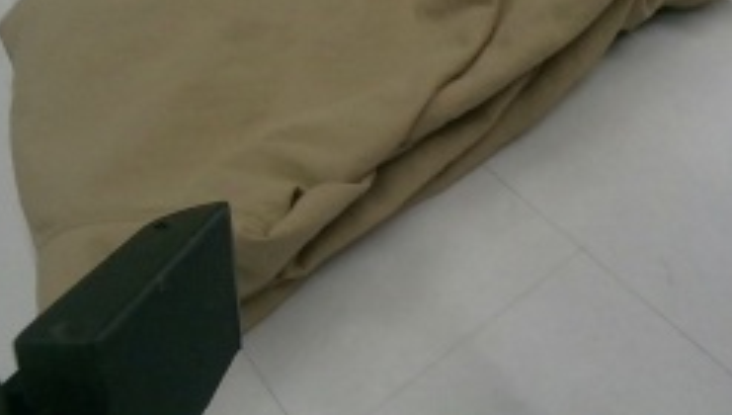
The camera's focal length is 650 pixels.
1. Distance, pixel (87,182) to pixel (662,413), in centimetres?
16.0 cm.
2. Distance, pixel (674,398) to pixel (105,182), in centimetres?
15.8 cm.
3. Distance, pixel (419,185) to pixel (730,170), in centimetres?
10.1 cm.
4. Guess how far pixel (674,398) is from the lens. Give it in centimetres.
15.5 cm.
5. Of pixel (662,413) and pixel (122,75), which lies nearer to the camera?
Pixel (662,413).
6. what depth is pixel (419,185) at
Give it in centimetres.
19.1 cm.
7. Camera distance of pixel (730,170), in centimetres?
19.5 cm.
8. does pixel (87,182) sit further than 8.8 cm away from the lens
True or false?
True.
